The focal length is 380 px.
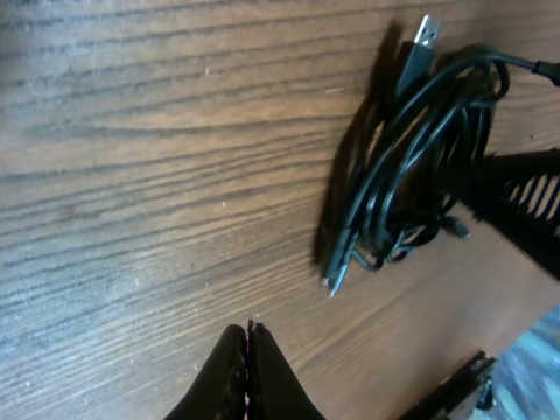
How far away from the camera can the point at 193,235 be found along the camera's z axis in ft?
0.530

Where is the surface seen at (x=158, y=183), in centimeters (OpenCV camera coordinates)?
(-4.7, -1.0, 14.2)

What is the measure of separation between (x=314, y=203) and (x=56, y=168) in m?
0.124

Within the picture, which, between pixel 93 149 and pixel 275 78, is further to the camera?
pixel 275 78

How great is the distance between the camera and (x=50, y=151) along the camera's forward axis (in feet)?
0.377

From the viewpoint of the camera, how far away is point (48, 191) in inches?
4.68

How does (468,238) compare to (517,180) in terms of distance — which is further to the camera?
(468,238)

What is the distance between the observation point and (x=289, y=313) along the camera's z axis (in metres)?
0.227

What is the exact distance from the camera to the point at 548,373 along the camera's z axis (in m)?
0.896

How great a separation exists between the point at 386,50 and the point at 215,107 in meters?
0.099

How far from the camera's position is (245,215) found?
6.92 inches

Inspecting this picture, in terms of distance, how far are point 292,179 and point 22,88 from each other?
11.6 centimetres

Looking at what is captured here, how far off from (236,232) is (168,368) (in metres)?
0.076

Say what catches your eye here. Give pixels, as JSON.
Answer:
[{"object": "cables", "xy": [414, 153]}]

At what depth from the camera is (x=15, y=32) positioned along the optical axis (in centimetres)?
9.9

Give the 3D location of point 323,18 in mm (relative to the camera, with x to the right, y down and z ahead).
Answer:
(18, -81, 161)

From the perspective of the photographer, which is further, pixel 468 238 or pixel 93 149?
pixel 468 238

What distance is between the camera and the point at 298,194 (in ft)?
0.631
